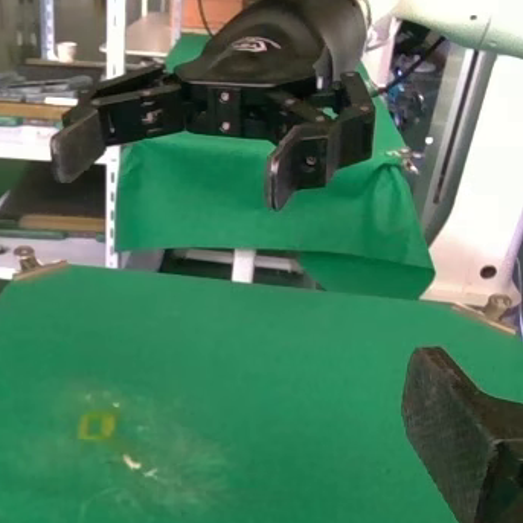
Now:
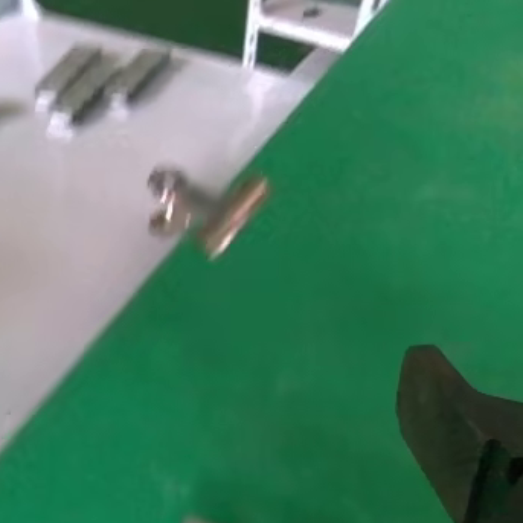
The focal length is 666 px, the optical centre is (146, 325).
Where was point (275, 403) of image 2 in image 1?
out of view
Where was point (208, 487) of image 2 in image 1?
out of view
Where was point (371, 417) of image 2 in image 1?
out of view
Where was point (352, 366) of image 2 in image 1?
out of view
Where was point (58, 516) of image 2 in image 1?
out of view
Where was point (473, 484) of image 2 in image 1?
on the gripper
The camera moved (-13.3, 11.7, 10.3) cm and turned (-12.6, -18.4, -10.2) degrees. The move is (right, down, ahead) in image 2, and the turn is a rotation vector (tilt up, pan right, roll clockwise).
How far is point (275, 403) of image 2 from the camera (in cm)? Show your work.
In image 1: out of view, so can't triangulate
Depth ~ 30.0 cm
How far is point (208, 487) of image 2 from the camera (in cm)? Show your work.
In image 1: out of view, so can't triangulate
Depth ~ 27.7 cm
